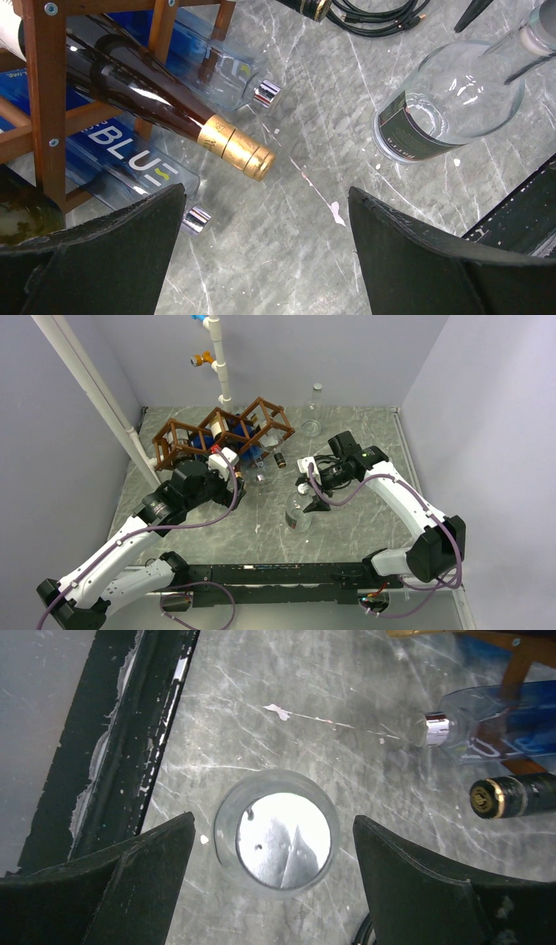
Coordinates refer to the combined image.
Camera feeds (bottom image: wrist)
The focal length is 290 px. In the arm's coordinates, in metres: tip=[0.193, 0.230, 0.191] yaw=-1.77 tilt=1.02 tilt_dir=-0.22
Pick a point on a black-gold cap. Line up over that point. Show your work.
Black-gold cap: at (512, 796)
Where the gripper would land: (272, 821)
Error right in the picture ≈ 0.158 m
Error up in the picture ≈ 0.017 m
Picture right, in the arm's axes = (cos(yaw), sin(yaw)) = (cos(-1.77), sin(-1.77)) = (-0.198, -0.980)
Picture up, in the arm's axes = (-sin(yaw), cos(yaw)) = (0.980, -0.198)
Move = error right × picture right + error up × picture up = 0.158 × (-0.198, -0.980) + 0.017 × (0.980, -0.198) = (-0.015, -0.158) m
Goal = tip + move = (0.193, 0.230) + (-0.015, -0.158) = (0.178, 0.072) m
Length of the move = √((-0.015)² + (-0.158)²) = 0.159 m
Lined up before moving (within 0.02 m)? 0.159 ≥ 0.02, so no
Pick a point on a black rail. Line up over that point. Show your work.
Black rail: at (151, 715)
Where the gripper would land: (272, 821)
Error right in the picture ≈ -0.148 m
Error up in the picture ≈ 0.129 m
Picture right, in the arm's axes = (cos(yaw), sin(yaw)) = (cos(-1.77), sin(-1.77)) = (-0.198, -0.980)
Picture up, in the arm's axes = (-sin(yaw), cos(yaw)) = (0.980, -0.198)
Move = error right × picture right + error up × picture up = -0.148 × (-0.198, -0.980) + 0.129 × (0.980, -0.198) = (0.156, 0.119) m
Goal = tip + move = (0.193, 0.230) + (0.156, 0.119) = (0.349, 0.349) m
Length of the move = √(0.156² + 0.119²) = 0.196 m
Lined up before moving (within 0.02 m)? 0.196 ≥ 0.02, so no
